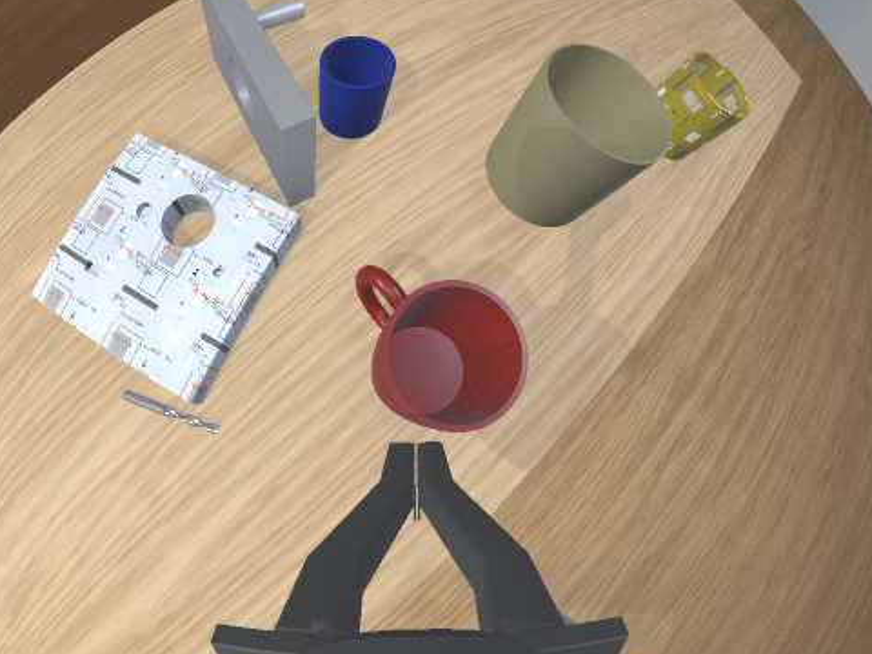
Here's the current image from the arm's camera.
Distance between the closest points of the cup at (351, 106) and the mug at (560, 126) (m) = 0.085
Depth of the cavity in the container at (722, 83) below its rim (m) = 0.093
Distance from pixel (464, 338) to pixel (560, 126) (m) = 0.143
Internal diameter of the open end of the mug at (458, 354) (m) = 0.067
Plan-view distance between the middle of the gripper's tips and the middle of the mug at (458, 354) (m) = 0.052
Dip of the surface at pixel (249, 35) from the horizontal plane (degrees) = 0
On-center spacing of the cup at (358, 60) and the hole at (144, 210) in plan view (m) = 0.168
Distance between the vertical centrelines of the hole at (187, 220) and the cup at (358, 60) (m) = 0.149
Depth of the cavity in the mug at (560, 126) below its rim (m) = 0.107
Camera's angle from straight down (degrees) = 17
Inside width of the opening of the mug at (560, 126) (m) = 0.092
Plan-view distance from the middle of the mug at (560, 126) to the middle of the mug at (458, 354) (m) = 0.190
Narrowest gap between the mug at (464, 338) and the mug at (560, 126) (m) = 0.106
